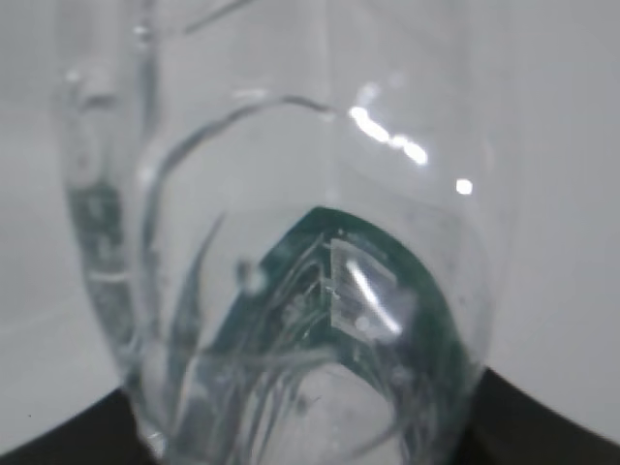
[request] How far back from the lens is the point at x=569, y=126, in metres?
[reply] 0.351m
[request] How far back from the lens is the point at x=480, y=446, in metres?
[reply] 0.061m
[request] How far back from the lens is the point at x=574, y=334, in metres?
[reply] 0.354m
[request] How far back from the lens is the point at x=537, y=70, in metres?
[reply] 0.354m
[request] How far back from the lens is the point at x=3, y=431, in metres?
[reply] 0.213m
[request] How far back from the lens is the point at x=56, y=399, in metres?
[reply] 0.243m
